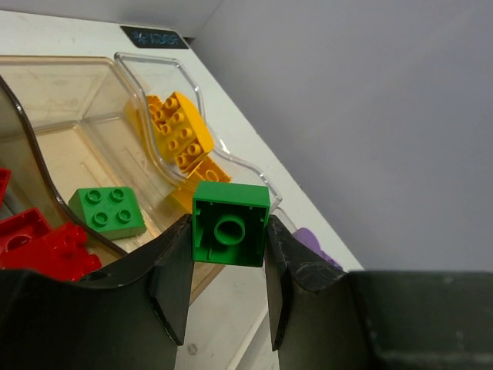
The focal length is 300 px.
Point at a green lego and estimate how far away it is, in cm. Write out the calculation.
Location: (229, 219)
Edges: (226, 264), (233, 183)
Span in the image = √((233 - 226)² + (264 - 183)²) = 81 px
Real span ≈ 3.6 cm
Depth = focal length · real span / span in the image = 300 · 3.6 / 81 = 13.3 cm
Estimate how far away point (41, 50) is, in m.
0.26
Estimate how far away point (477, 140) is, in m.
0.39
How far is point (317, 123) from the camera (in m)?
0.47
